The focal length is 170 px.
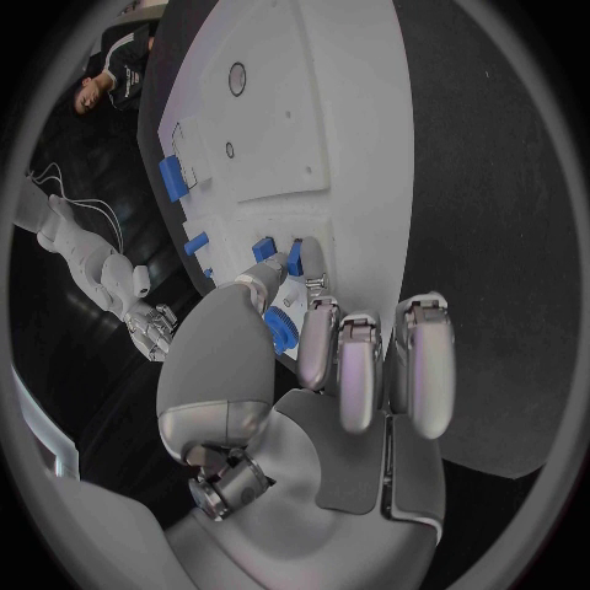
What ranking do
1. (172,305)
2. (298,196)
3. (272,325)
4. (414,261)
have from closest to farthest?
(414,261) → (298,196) → (272,325) → (172,305)

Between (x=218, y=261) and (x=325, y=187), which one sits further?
(x=218, y=261)

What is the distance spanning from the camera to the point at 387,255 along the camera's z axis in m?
0.10

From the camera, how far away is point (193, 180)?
155 mm

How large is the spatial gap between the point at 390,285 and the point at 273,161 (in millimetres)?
108

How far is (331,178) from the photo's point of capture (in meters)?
0.10

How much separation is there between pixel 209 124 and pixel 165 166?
12.5cm

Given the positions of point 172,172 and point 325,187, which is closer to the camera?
point 325,187

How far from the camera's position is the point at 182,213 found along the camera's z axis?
28.9 centimetres

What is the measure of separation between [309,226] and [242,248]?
0.10m

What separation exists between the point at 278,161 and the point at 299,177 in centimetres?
1.9

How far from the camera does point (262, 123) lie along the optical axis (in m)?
0.09

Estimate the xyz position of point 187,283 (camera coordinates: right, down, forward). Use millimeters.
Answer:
(-754, -76, 1008)

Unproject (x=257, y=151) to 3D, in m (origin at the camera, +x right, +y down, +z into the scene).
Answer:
(-0.030, -0.088, 0.107)

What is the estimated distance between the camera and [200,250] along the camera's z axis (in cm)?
27.8

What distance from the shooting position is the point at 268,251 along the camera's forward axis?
143mm

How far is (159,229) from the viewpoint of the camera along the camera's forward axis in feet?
2.49

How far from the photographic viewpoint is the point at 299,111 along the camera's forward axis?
7.6 centimetres

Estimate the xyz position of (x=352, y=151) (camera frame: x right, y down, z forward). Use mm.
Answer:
(31, -66, 79)

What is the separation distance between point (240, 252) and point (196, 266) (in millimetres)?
295

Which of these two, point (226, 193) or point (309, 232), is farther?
point (226, 193)

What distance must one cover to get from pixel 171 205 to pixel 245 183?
32.8 cm

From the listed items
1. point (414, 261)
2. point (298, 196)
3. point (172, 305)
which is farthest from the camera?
point (172, 305)
